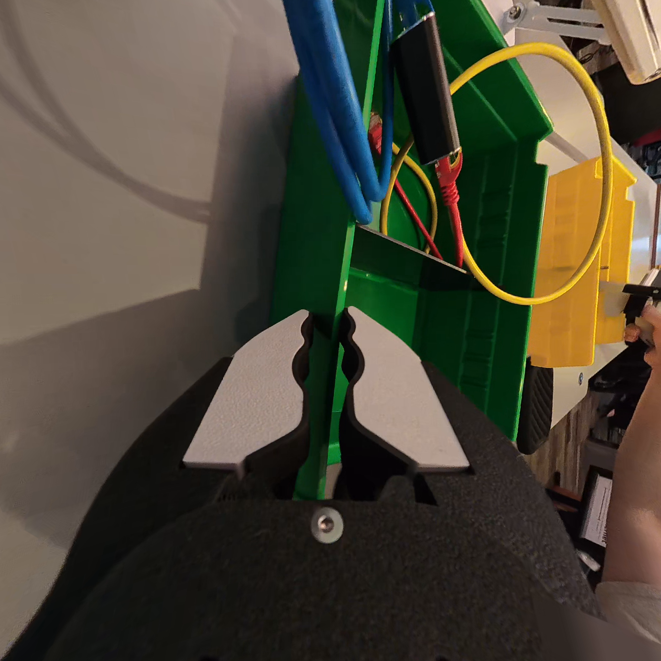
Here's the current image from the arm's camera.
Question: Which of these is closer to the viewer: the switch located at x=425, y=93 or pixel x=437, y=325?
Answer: switch located at x=425, y=93

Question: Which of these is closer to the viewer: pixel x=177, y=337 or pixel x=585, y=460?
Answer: pixel x=177, y=337

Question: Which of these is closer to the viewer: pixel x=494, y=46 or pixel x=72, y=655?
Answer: pixel x=72, y=655

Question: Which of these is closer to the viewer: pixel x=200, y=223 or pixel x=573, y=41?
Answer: pixel x=200, y=223

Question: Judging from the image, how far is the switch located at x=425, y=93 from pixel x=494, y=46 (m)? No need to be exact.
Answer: 0.11

